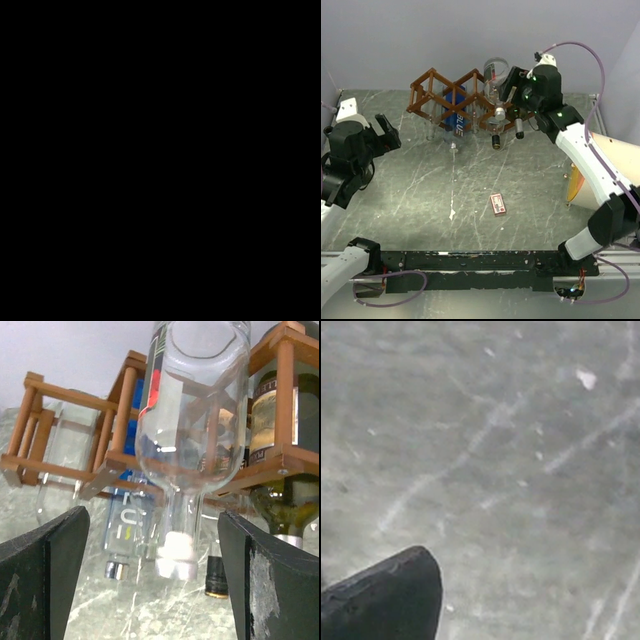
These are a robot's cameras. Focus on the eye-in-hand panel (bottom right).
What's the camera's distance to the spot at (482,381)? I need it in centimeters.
46.0 centimetres
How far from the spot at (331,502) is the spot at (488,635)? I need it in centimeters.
11.5 centimetres
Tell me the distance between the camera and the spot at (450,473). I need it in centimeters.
44.1 centimetres
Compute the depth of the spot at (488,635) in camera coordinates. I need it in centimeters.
41.4 centimetres
